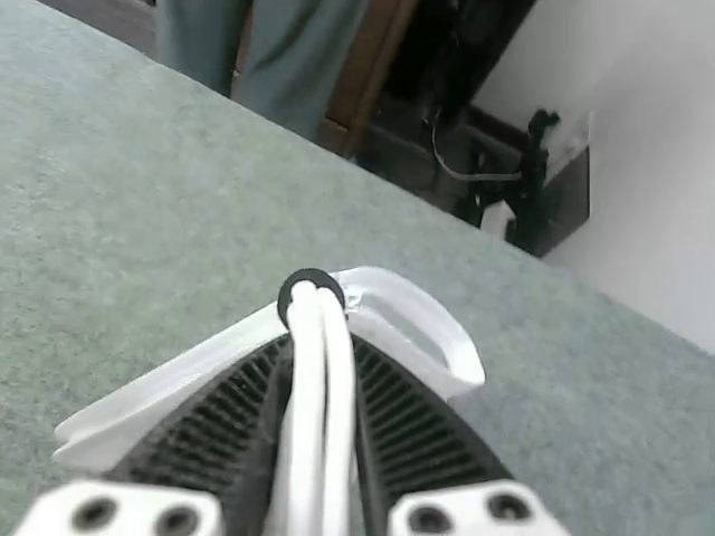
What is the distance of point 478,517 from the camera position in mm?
73

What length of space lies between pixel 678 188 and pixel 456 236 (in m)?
0.76

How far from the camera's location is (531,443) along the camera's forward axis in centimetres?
43.2

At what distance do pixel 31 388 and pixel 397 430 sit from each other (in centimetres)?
33.4

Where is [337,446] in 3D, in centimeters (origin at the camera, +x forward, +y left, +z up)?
(10.7, 0.3, -3.8)

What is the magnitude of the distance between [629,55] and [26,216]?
1.64 meters

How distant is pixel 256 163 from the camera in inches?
19.71

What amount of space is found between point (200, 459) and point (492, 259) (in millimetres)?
477

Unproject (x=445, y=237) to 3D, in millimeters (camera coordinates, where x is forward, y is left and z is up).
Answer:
(527, -97, 27)

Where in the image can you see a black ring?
(310,275)

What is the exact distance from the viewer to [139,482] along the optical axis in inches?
3.14

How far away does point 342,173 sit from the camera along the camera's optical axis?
1.733 feet

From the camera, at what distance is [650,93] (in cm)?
129.9

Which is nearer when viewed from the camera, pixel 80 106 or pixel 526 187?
pixel 80 106

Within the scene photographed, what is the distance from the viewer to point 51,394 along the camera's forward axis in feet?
1.12

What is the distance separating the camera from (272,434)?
0.326 ft

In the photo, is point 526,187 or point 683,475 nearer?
point 683,475

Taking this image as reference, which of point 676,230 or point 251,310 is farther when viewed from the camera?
point 676,230
